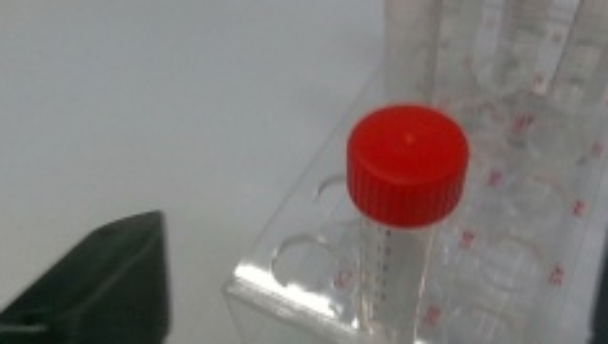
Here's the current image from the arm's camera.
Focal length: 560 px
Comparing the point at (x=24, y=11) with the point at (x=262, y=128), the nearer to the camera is the point at (x=262, y=128).
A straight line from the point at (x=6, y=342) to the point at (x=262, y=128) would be 22.7 cm long.
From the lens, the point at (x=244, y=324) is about 15.5 cm away.
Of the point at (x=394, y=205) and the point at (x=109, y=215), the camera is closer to the point at (x=394, y=205).
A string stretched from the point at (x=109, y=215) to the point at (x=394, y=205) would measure 19.3 cm.
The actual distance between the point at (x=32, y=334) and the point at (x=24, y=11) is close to 36.7 cm.
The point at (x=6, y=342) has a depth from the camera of 6.2 cm.
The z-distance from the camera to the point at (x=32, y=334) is 6.2 cm.
